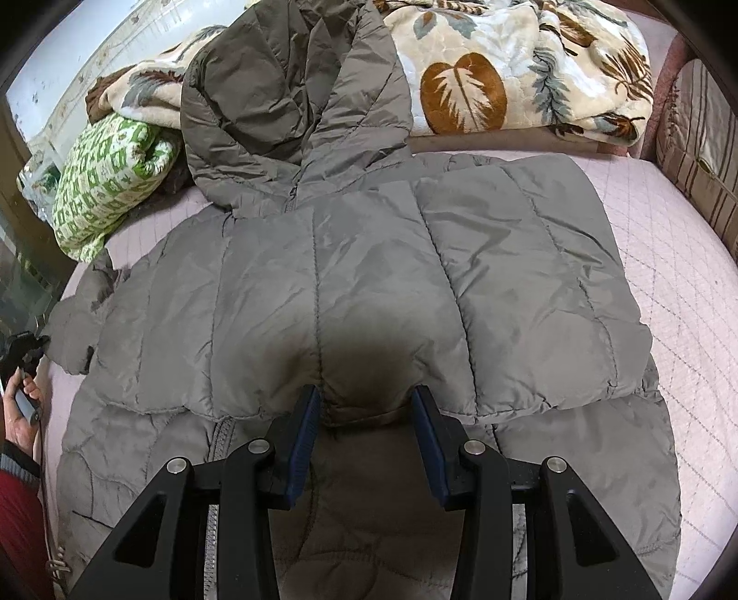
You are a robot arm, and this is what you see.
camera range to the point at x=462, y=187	6.8 inches
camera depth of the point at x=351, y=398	4.8 inches
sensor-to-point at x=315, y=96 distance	9.3 inches
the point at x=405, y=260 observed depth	5.9 inches
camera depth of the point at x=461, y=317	5.1 inches
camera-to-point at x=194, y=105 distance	7.8 inches
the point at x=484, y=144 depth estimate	11.8 inches
